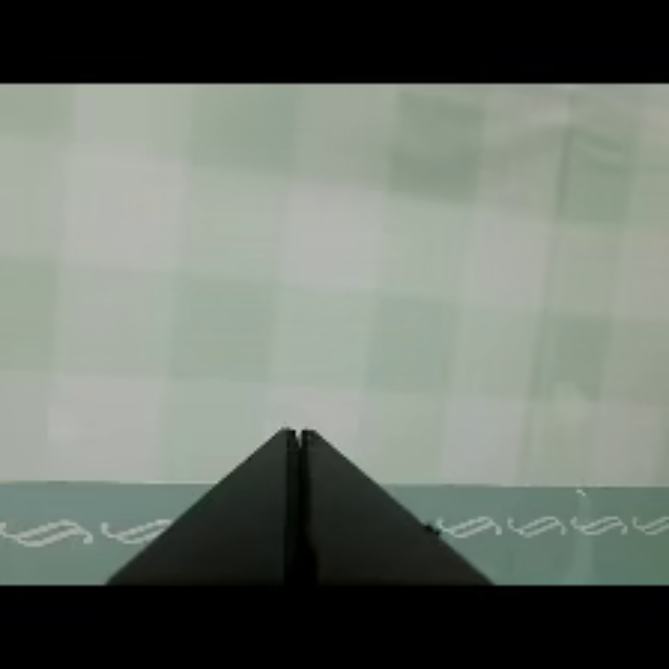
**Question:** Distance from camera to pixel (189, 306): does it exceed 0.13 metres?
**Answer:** Yes

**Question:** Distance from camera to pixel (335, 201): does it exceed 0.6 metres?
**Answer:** No

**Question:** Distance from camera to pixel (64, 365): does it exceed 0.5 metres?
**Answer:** No

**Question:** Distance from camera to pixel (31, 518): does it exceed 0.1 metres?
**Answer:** Yes

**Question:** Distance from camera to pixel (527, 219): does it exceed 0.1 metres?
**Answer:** Yes

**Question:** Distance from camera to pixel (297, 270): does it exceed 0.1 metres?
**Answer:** Yes

